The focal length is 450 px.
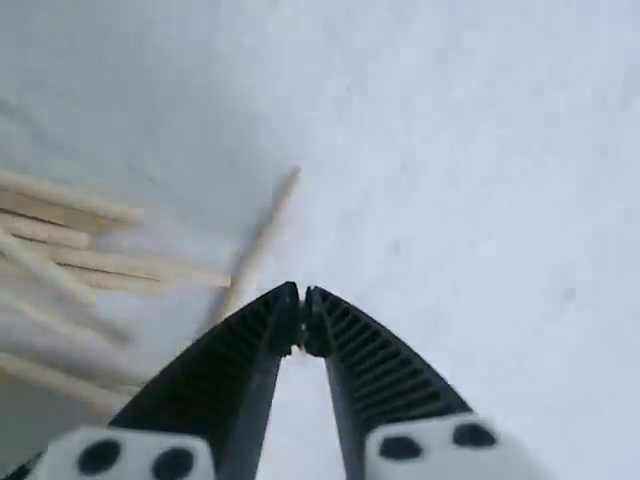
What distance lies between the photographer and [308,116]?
0.128 m

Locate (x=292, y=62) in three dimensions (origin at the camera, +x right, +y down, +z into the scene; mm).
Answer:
(-10, -48, 122)

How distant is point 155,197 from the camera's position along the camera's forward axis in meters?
0.131

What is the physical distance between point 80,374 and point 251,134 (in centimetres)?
9.5

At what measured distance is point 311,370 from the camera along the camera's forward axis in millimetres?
149

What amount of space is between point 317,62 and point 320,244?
0.054 meters

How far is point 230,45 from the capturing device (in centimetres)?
11.8

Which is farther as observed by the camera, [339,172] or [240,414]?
[339,172]

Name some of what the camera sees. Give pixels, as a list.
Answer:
- single chopstick (265, 235)

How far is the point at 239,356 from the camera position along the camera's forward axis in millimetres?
101

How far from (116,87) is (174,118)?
0.017 m

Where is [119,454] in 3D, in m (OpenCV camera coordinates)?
(-0.034, 0.035, 0.074)

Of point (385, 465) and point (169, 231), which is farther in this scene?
point (169, 231)

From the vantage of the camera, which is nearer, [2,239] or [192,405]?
[192,405]

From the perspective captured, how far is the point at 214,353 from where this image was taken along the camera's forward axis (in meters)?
0.101

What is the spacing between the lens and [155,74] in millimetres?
120

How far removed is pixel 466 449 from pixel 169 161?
0.338 ft

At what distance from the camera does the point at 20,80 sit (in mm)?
120
